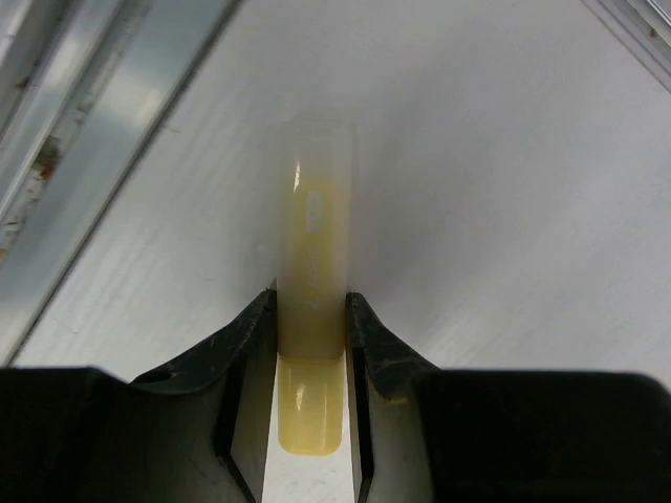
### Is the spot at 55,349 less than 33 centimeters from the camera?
yes

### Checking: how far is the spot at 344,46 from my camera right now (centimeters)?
12.6 centimeters

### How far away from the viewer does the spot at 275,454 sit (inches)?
6.7 inches

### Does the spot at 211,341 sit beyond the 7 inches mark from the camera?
no

